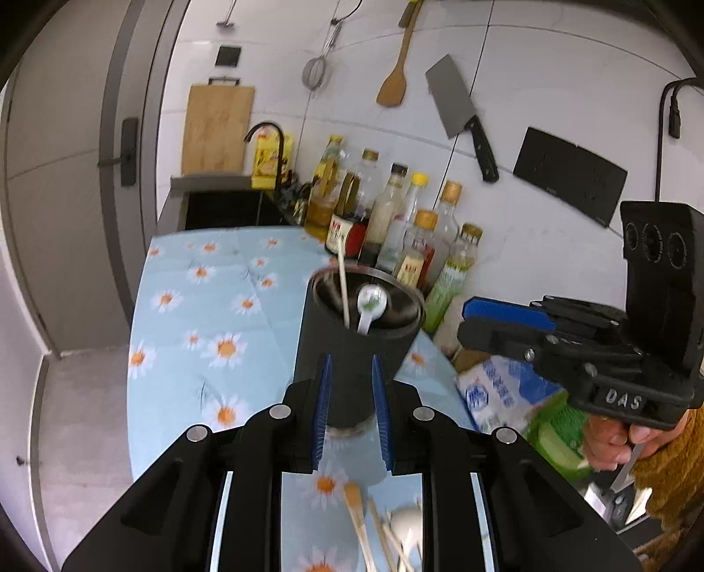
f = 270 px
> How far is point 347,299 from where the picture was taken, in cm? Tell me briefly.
Roughly 28.6 cm from the viewpoint.
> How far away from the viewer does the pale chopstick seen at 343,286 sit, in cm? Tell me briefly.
I'd say 26.5 cm.
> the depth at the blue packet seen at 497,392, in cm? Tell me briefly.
It's 33.3 cm away.
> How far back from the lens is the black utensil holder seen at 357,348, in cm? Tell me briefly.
It's about 20.3 cm away.
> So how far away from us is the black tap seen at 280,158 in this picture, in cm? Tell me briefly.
Roughly 88.6 cm from the viewpoint.
